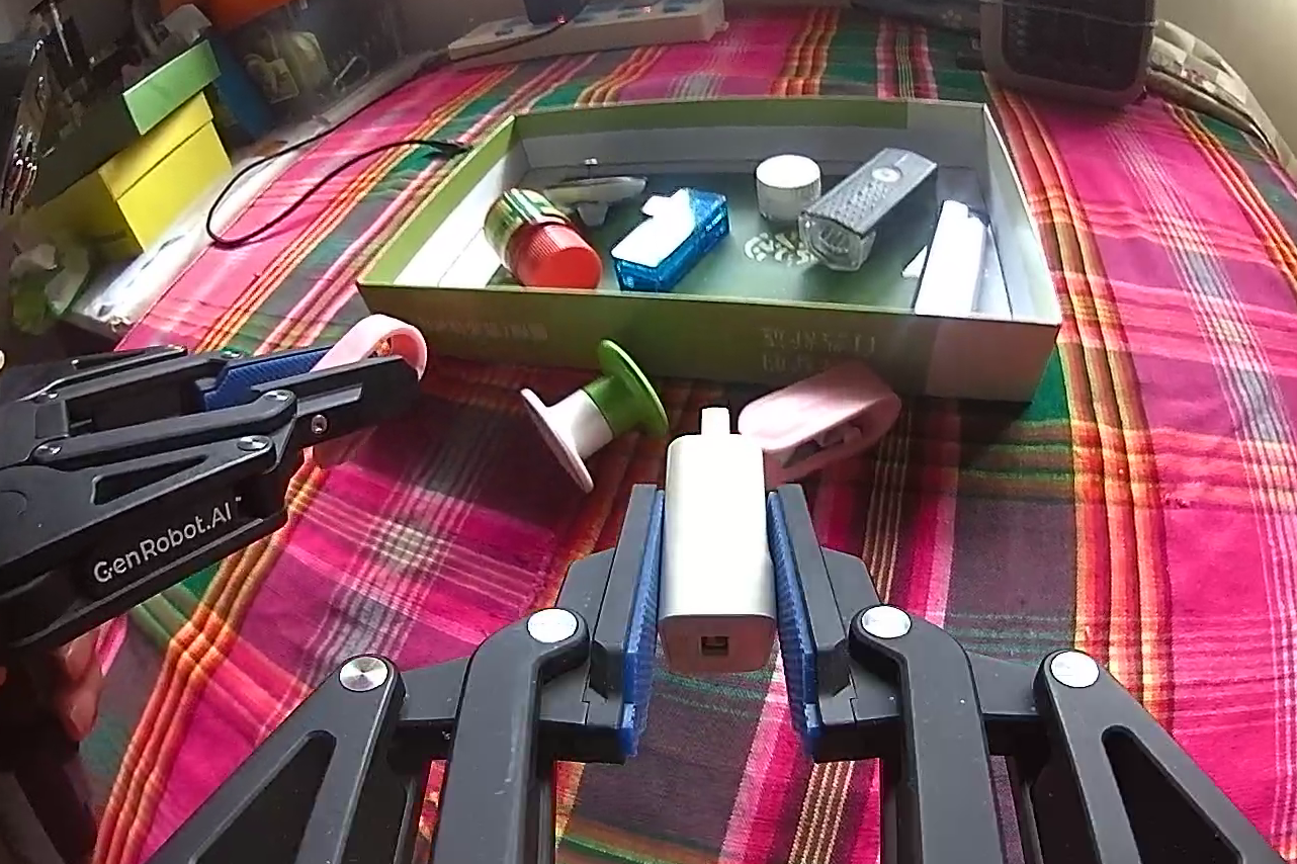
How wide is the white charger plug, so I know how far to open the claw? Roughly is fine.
2 centimeters
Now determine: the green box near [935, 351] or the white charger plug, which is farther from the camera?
The green box
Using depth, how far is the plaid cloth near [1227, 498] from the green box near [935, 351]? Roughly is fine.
11 centimeters
